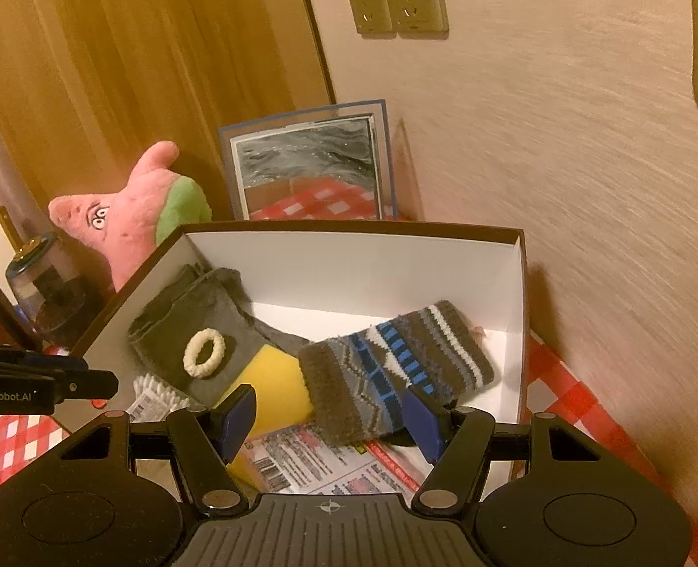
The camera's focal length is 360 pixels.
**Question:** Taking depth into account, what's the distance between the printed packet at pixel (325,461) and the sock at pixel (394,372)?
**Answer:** 8.6 centimetres

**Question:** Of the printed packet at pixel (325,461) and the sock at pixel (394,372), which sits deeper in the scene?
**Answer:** The sock

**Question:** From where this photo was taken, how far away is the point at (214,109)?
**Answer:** 47.8 centimetres

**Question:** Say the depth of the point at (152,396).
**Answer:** 29.6 centimetres

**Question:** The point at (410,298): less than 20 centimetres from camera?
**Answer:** No

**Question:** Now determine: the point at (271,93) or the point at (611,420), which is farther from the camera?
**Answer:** The point at (271,93)

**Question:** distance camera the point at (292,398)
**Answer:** 27.4 centimetres

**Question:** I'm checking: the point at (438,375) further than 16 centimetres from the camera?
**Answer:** Yes

